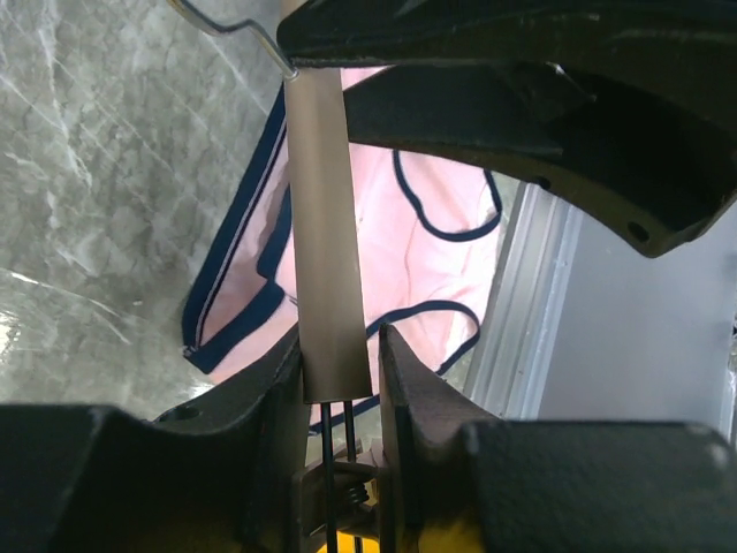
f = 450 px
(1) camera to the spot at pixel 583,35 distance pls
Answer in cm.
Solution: Approx. 9.1 cm.
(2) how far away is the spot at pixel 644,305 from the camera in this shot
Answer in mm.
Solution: Approx. 536 mm.
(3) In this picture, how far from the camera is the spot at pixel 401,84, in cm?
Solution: Approx. 15.3 cm.
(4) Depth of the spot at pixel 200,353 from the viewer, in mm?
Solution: Approx. 231 mm.
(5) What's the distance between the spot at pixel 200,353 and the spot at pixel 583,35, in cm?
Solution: Approx. 21.0 cm.
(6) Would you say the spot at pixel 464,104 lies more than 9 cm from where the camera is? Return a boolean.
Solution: True
